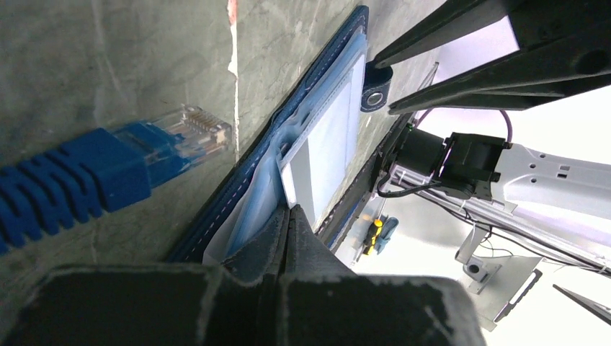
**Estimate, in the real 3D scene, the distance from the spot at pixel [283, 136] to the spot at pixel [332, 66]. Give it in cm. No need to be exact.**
4

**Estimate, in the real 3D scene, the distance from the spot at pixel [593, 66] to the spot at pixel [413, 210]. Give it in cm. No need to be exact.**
105

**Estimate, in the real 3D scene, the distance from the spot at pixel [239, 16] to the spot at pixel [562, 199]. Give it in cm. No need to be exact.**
43

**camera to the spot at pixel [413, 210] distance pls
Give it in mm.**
1109

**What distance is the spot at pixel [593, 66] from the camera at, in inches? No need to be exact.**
4

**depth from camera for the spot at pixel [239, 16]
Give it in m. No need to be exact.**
0.08

